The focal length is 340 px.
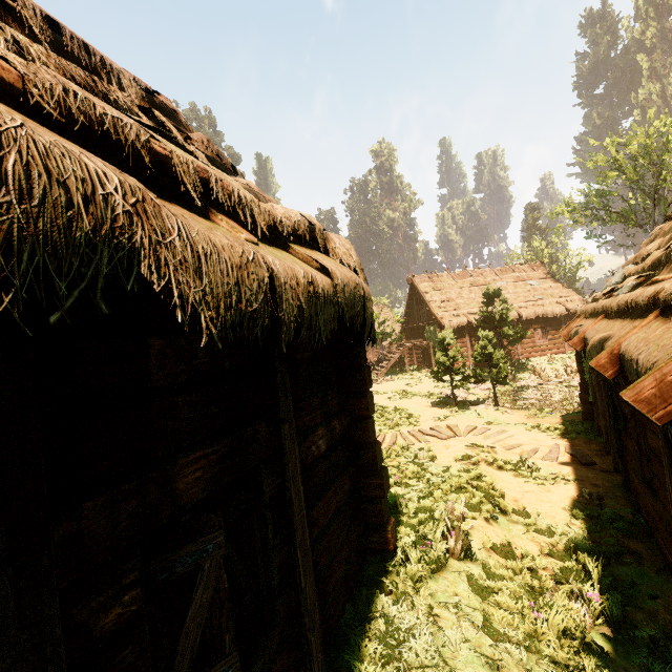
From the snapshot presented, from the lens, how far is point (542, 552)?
18.3ft

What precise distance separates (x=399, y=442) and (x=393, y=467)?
5.06 ft

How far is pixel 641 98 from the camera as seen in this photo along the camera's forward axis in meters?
62.4

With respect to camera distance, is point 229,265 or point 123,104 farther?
point 123,104

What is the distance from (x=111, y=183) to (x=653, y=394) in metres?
3.40

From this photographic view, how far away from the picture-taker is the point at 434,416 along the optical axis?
47.6 feet

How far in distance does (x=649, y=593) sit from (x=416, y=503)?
3.39m

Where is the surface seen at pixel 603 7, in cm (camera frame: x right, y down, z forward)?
(6000, -7367, 7544)

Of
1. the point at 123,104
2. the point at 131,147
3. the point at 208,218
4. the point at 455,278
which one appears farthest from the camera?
the point at 455,278

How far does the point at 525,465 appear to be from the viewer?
8.71m

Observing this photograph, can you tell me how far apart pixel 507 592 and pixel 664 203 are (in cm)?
3121

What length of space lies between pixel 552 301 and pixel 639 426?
78.1ft

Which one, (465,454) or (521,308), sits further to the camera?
(521,308)

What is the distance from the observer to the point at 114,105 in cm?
255

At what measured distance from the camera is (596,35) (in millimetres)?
76125

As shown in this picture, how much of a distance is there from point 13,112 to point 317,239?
2982mm

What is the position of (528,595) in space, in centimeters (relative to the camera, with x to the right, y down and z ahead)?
(255, 344, 445)

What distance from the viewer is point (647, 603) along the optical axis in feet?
14.9

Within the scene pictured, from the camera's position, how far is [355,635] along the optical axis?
3.45m

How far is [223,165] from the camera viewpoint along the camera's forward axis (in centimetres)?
451

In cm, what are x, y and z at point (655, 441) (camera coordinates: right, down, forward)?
(455, 150, 479)

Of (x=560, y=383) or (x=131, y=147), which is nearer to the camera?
(x=131, y=147)

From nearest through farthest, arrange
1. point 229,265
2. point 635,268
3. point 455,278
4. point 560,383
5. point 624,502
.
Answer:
point 229,265 < point 624,502 < point 635,268 < point 560,383 < point 455,278
